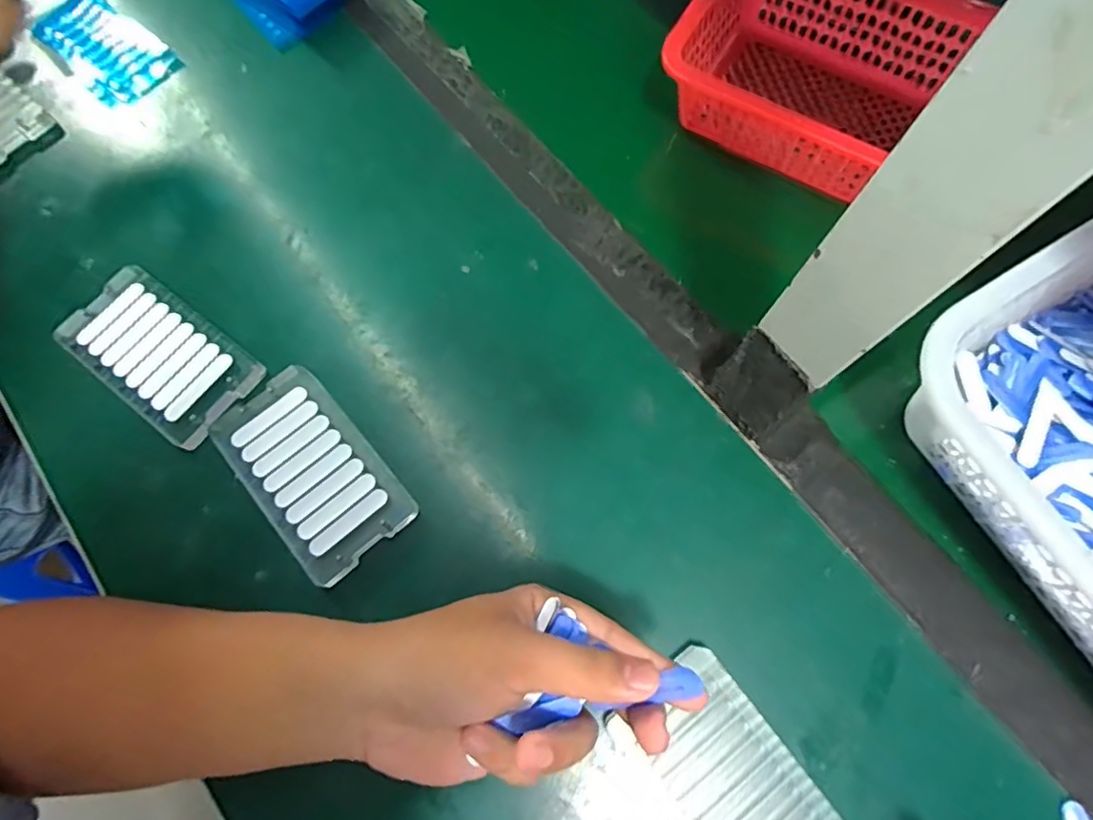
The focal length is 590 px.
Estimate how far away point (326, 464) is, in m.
0.345
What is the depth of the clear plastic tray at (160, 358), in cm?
37.6
